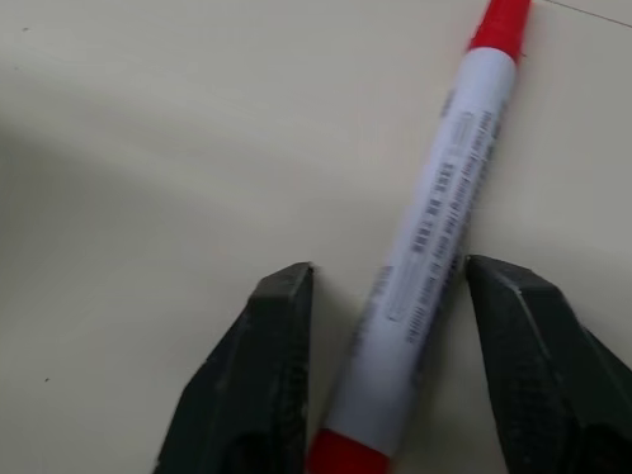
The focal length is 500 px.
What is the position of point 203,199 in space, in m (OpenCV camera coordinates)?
(-0.025, -0.008, 0.112)

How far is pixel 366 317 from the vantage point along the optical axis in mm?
93

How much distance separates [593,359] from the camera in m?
0.06

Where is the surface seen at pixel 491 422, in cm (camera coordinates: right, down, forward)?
(3.2, 3.4, 9.1)

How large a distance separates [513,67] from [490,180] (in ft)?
0.09

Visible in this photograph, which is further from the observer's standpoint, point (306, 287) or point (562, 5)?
point (562, 5)

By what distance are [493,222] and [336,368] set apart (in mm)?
45

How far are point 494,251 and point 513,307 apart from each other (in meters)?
0.03

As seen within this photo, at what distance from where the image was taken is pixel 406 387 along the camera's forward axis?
0.288 ft

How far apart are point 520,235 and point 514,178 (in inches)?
0.56

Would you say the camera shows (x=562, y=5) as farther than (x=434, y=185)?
Yes

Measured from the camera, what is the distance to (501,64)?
0.11m

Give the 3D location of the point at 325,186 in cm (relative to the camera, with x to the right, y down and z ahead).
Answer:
(0.2, -1.1, 11.1)

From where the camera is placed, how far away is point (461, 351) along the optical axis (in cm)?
9.7

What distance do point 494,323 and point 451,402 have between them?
0.88 inches

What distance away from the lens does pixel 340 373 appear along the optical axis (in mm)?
90

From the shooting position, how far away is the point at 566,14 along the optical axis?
0.13 metres

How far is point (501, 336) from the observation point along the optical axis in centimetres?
7.7

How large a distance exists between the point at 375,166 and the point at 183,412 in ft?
0.22

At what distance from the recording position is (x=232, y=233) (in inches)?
4.25

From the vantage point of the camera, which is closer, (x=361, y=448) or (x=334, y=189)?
(x=361, y=448)
